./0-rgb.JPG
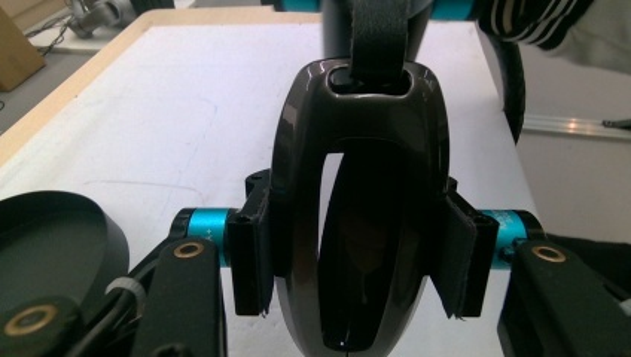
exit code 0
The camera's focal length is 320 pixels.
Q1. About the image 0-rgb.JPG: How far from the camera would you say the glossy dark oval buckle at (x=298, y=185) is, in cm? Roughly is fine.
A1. 8 centimetres.

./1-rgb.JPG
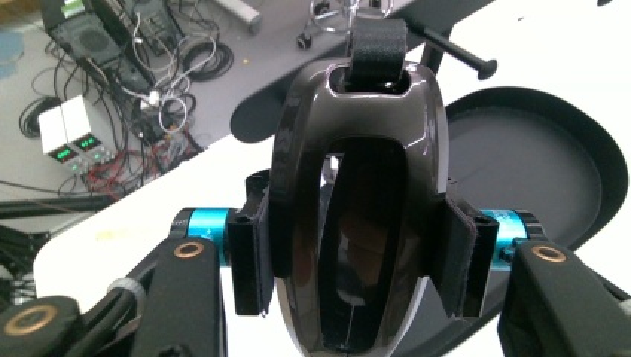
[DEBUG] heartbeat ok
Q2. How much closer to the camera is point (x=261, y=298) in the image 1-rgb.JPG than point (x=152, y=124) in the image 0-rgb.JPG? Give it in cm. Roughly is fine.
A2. 28 centimetres.

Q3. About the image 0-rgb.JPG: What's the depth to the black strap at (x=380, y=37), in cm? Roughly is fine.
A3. 7 centimetres.

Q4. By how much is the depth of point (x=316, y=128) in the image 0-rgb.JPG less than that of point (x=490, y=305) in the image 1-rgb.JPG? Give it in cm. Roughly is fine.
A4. 17 centimetres.

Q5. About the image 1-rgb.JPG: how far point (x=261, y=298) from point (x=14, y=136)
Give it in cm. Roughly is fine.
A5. 189 centimetres.

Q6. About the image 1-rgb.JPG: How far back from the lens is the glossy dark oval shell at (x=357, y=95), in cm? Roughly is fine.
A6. 8 centimetres.

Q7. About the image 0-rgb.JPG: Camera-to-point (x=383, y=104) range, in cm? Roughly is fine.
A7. 7 centimetres.

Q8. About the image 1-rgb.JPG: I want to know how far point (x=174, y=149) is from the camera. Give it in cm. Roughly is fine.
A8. 119 centimetres.

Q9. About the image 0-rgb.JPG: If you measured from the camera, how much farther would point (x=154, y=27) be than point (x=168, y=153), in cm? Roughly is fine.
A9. 20 centimetres.

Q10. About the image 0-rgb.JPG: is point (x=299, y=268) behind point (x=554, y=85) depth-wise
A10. Nope.

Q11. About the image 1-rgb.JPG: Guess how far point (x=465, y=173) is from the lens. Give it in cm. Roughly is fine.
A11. 30 centimetres.

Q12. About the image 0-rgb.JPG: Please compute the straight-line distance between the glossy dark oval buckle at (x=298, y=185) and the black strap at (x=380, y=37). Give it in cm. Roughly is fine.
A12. 4 centimetres.

